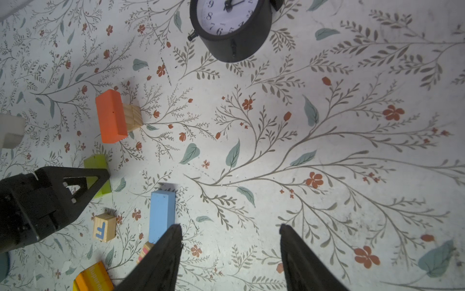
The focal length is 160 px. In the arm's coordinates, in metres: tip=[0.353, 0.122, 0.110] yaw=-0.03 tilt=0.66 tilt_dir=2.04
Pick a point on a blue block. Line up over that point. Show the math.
Blue block: pixel (162, 214)
Going straight down, the gripper lands at: (259, 198)
Error right in the image ≈ -0.121 m
Error up in the image ≈ -0.025 m
Image right, in the arm's axes = (cos(yaw), sin(yaw)) = (cos(-0.03), sin(-0.03)) = (1.000, -0.030)
Image up, in the arm's axes = (-sin(yaw), cos(yaw)) = (0.030, 1.000)
Move = error right × image right + error up × image up = -0.121 × (1.000, -0.030) + (-0.025) × (0.030, 1.000) = (-0.122, -0.021) m
Goal = tip + move = (0.353, 0.122) + (-0.122, -0.021) = (0.231, 0.101) m
Distance to move = √((-0.122)² + (-0.021)²) = 0.124 m
Already lined up (within 0.02 m)? 0.124 ≥ 0.02, so no
